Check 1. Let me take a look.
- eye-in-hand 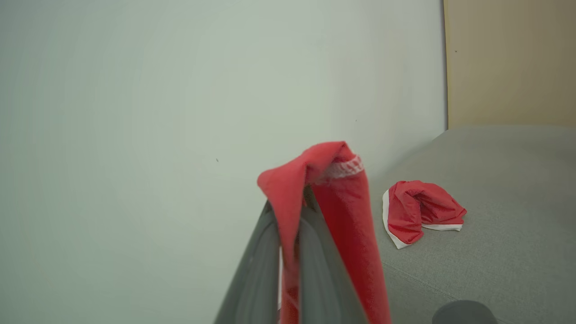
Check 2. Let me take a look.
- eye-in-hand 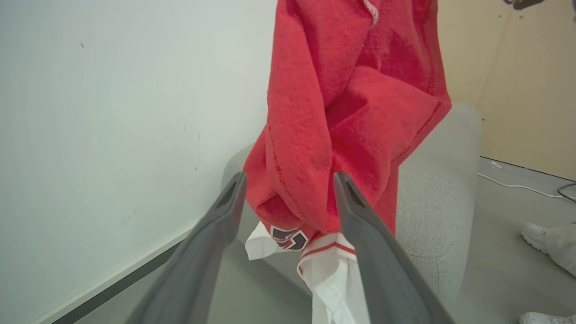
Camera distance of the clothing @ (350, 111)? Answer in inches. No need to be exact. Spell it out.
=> six inches
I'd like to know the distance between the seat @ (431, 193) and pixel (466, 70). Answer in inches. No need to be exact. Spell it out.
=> forty-nine inches
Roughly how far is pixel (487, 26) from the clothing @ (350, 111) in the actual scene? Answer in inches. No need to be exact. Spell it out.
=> sixty-one inches
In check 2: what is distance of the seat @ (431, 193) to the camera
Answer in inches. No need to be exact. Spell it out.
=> seventeen inches
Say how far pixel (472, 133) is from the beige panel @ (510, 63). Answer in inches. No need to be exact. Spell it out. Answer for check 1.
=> eighteen inches
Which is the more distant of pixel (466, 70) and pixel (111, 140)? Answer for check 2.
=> pixel (466, 70)
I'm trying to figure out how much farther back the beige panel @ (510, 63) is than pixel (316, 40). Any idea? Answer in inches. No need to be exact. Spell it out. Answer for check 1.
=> twelve inches
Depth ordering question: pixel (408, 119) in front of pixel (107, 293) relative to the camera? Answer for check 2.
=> yes
